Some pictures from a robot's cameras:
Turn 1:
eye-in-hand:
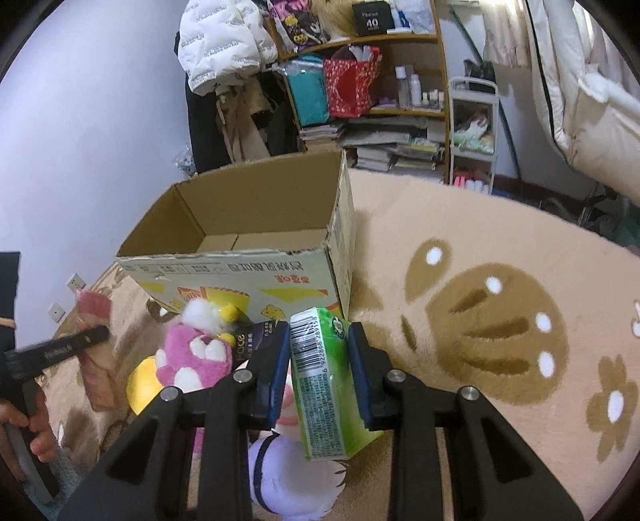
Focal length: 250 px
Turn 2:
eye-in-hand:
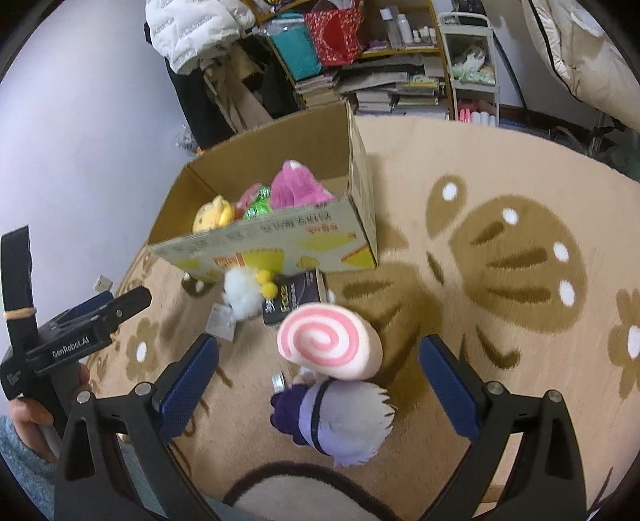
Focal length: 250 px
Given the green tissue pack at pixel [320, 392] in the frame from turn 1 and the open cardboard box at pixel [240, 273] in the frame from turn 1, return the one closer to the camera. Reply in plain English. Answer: The nearer one is the green tissue pack.
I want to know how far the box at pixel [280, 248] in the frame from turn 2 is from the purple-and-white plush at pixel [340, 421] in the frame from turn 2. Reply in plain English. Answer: It comes to 5.9 inches.
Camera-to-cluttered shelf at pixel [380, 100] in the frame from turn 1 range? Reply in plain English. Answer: Maybe 34.5 inches.
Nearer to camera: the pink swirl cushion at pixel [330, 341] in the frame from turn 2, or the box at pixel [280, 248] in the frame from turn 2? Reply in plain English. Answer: The pink swirl cushion, by the look of it.
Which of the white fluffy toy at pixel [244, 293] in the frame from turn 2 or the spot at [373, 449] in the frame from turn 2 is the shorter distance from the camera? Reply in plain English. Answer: The spot at [373, 449] in the frame from turn 2 is closer.
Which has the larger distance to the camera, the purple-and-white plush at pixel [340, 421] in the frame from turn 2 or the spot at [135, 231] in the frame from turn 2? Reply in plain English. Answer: The more distant is the spot at [135, 231] in the frame from turn 2.
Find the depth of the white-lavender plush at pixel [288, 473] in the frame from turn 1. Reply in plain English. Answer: 4.5 inches or so.
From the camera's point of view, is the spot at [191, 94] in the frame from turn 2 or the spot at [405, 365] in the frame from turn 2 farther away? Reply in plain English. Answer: It would be the spot at [191, 94] in the frame from turn 2.
